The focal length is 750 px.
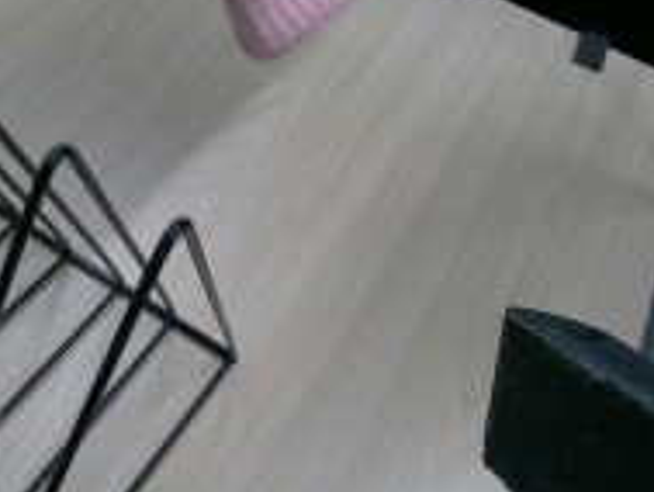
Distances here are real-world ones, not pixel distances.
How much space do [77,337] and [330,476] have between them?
0.128 m

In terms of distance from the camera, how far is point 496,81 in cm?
55.1

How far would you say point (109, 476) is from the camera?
11.50 inches

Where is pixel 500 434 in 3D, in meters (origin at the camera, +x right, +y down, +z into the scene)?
(0.022, 0.025, 0.104)

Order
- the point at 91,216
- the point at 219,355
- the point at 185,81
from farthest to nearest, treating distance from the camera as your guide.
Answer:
the point at 185,81
the point at 91,216
the point at 219,355

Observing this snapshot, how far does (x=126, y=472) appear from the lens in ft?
0.969

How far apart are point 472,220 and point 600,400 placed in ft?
1.227

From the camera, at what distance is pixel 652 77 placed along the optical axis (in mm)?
607

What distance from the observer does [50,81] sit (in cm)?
43.0

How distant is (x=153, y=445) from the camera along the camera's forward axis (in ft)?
1.008

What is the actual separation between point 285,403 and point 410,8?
349 millimetres

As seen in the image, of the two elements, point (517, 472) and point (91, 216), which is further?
point (91, 216)

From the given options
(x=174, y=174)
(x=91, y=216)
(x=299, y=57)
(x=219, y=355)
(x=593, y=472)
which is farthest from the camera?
(x=299, y=57)

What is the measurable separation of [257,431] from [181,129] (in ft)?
0.626

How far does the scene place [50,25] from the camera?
462 millimetres

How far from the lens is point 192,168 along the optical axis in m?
0.417

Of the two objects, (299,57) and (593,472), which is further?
(299,57)

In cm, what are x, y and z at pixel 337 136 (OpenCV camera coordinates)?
(0.3, -6.5, 46.9)

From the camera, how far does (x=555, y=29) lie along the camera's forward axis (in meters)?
0.615

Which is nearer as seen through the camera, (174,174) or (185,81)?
(174,174)

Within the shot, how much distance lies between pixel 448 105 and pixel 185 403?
286mm

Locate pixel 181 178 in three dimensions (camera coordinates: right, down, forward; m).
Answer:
(-0.081, -0.037, 0.410)

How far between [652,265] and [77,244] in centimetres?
32.6
